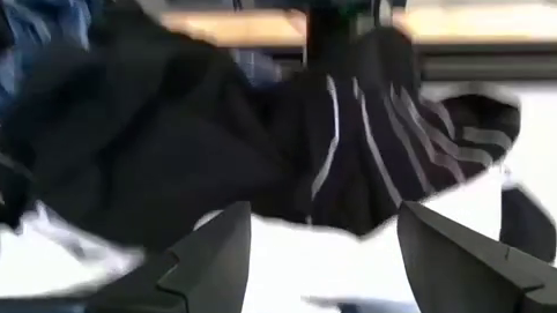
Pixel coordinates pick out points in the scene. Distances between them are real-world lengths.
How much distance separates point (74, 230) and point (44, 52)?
0.314 ft

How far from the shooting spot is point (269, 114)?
0.710 feet

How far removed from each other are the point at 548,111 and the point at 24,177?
44.3cm

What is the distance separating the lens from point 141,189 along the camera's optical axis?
187mm

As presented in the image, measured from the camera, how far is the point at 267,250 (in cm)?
16.8

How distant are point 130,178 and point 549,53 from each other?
1.574 ft

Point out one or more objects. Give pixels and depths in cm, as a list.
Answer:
- black garment [154, 142]: 19.4 cm

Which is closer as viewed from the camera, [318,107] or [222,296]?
[222,296]

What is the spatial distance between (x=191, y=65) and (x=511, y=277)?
0.200m

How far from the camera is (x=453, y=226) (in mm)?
85

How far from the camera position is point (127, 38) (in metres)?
0.235

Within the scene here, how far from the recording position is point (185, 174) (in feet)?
0.614

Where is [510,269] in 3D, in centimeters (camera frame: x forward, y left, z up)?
(6.4, -4.1, -2.0)

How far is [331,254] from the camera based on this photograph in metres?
0.172

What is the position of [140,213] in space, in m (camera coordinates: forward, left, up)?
(0.184, 0.067, -0.027)

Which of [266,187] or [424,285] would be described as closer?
[424,285]

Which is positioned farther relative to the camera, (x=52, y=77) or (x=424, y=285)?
(x=52, y=77)

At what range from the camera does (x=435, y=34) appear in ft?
1.577
